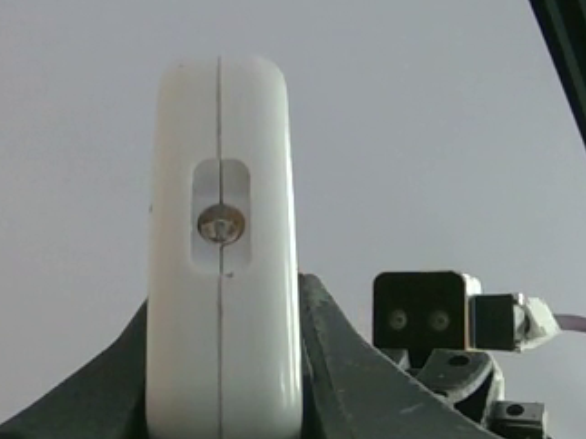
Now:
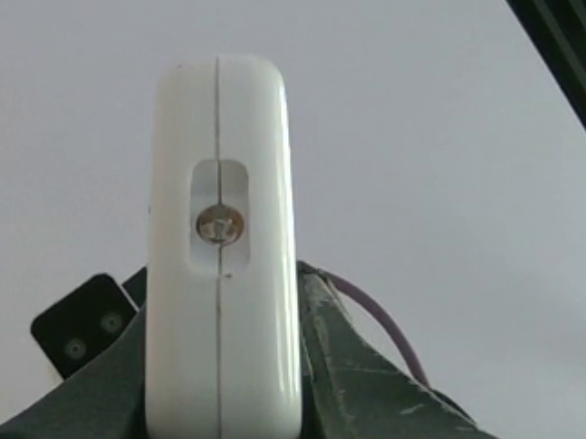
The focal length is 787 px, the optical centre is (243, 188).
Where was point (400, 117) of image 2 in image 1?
[423, 147]
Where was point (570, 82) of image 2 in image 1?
[584, 140]
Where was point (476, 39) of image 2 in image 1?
[512, 84]
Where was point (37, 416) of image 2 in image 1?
on the gripper
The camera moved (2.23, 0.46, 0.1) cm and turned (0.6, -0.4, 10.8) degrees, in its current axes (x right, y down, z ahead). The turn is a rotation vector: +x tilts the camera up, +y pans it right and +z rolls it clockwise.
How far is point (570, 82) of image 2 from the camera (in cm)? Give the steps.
Same point in image 1: (584, 140)
Lens distortion: small
With the camera's turn undone = (584, 140) rotated by (-0.6, 0.4, -10.8) degrees = (576, 84)
Shift in x = 576 - 570 = 6 px, too small to triangulate
Depth by eye ≈ 260.5 cm
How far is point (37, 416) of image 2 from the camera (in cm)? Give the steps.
Same point in image 1: it moves with the camera, so can't triangulate
Depth by eye ≈ 8.6 cm
